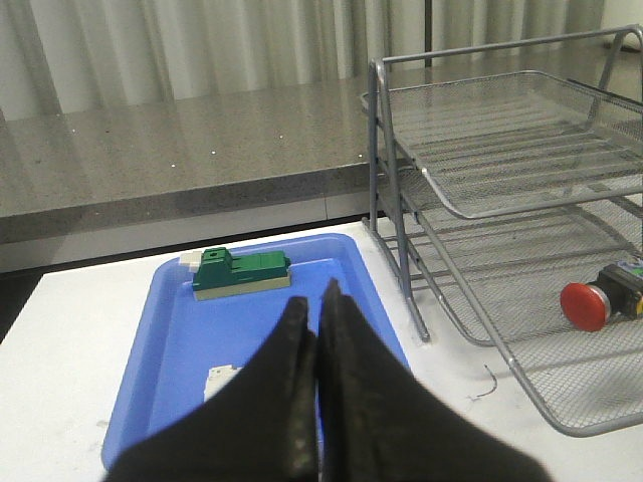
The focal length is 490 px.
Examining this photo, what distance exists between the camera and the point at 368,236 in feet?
2.348

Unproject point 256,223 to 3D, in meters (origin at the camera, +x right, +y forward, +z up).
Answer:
(-0.099, 0.742, -0.007)

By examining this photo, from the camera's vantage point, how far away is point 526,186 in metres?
0.456

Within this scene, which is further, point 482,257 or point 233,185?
point 233,185

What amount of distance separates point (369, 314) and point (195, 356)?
0.616 ft

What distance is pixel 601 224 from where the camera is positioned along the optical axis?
628mm

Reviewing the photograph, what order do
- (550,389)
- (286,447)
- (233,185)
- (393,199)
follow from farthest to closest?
(233,185) → (393,199) → (550,389) → (286,447)

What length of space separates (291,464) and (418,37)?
4.569 ft

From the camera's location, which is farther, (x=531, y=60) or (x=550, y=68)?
(x=531, y=60)

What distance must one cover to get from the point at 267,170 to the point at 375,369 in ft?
2.178

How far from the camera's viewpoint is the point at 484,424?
41.6cm

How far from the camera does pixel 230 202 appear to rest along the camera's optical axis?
2.354ft

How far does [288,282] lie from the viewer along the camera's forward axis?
614mm

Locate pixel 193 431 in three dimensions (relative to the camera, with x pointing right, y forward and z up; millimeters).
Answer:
(-17, 65, -28)

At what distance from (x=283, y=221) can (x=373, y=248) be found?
149mm

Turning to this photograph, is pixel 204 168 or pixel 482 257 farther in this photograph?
pixel 204 168

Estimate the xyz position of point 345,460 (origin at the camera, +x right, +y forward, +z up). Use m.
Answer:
(0.003, 0.071, -0.035)

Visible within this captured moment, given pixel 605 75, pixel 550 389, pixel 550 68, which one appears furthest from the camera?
pixel 550 68

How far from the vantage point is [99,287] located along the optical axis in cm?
66.3

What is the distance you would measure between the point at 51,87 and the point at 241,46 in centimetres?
47.4

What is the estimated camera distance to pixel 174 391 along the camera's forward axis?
0.478 metres

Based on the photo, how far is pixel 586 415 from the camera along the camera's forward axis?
411mm

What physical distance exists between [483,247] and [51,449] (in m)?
0.522
